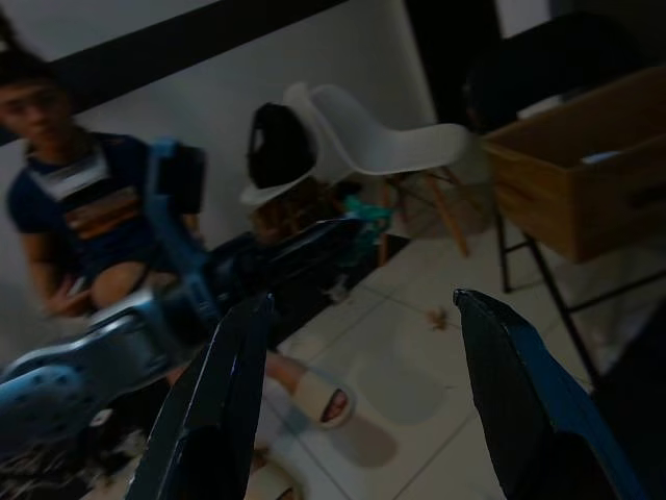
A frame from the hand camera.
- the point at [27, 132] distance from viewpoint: 1.116 m.
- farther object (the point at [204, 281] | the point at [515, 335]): The point at [204, 281].
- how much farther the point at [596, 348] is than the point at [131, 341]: 0.713 m.
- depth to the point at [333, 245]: 0.270 m.
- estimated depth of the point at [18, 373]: 0.235 m.
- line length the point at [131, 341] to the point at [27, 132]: 1.157 m.
